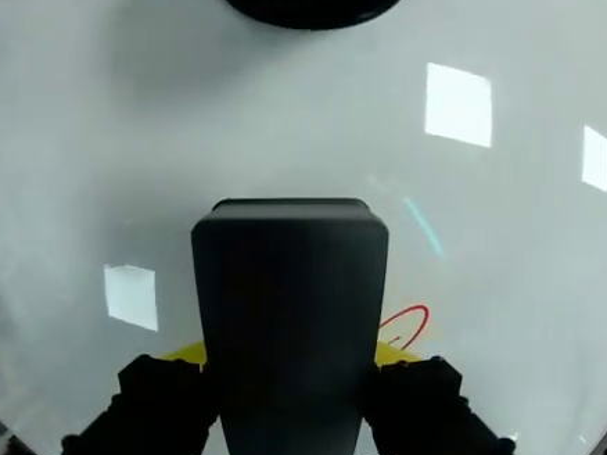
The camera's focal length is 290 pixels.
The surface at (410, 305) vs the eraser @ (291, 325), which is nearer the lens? eraser @ (291, 325)
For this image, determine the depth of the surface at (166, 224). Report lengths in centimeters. 10.3
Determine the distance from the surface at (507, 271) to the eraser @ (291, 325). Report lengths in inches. 3.7
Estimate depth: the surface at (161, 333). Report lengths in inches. 4.4
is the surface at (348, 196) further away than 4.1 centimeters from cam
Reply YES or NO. YES.
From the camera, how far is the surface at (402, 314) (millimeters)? 104
